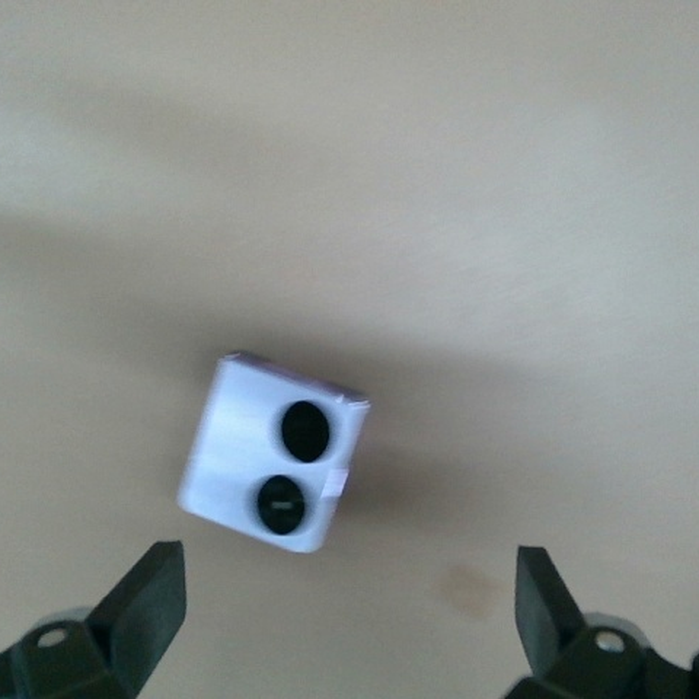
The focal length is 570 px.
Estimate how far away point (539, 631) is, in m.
0.125
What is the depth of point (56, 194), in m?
0.298
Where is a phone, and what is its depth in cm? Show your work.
Position in the image: (273, 453)
Opposite edges: (243, 533), (298, 375)
Size in the image = √((298 - 243)² + (533 - 375)²) = 167 px
True size ≈ 8.5 cm
Depth = focal length · true size / size in the image = 570 · 8.5 / 167 = 29.0 cm
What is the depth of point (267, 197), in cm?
28.9
